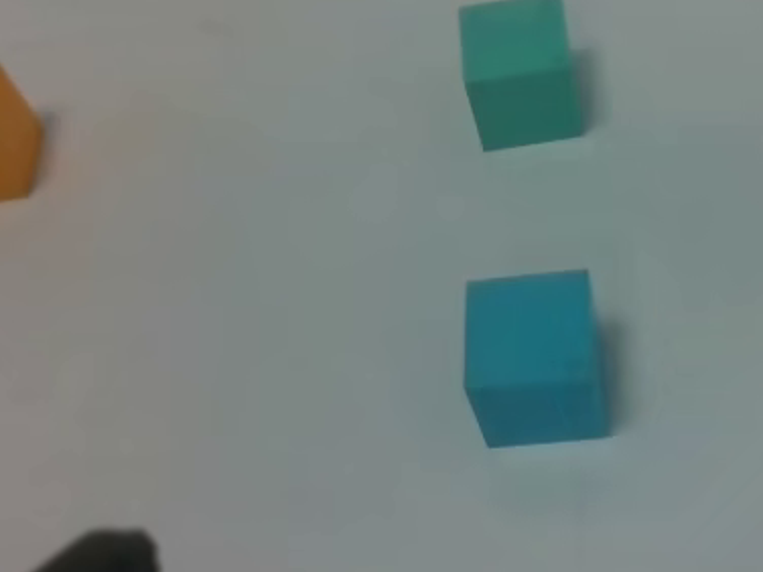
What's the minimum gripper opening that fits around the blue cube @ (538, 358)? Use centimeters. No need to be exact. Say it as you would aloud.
Four centimetres.
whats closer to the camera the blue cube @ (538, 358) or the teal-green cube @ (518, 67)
The blue cube.
